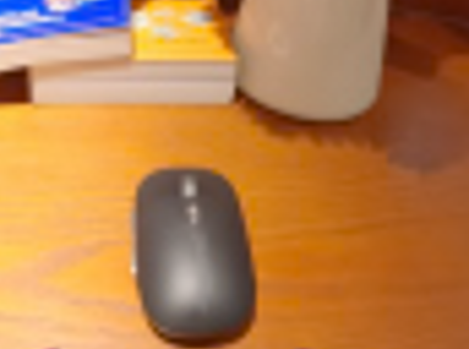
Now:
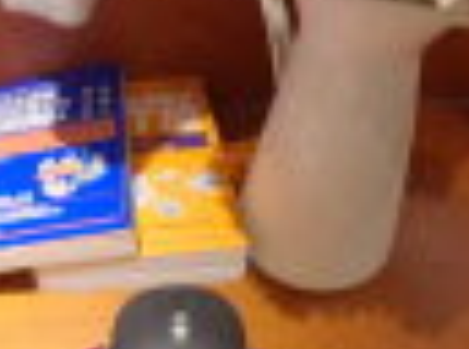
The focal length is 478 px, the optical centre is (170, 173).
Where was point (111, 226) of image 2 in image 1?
[109, 23]
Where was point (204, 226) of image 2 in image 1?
[195, 43]
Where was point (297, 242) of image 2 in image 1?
[284, 59]
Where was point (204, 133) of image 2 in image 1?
out of view
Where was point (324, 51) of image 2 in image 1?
out of view
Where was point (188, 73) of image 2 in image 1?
out of view
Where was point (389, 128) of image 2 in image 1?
out of view
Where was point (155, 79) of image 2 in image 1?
out of view
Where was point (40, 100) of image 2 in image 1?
out of view
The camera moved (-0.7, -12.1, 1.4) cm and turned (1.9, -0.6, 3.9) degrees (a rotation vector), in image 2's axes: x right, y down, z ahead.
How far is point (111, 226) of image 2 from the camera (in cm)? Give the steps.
Same point in image 1: (109, 23)
Lens distortion: too large to triangulate
Depth ~ 30.1 cm
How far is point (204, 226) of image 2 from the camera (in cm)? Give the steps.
Same point in image 1: (195, 43)
Lens distortion: small
Without the rotation = (195, 43) rotated by (-1.9, 0.6, -3.9) degrees = (191, 58)
Disparity in y = 58 - 226 = -168 px
Pixels from centre = 58 - 173 = -115 px
Depth = (focal length * move down - pixels from centre * move ahead) / disparity = (478 * (-12.1) - (-115) * 1.4) / (-168) = (-5783.8 - (-161)) / (-168) = -5622.8 / (-168) = 33.5 cm
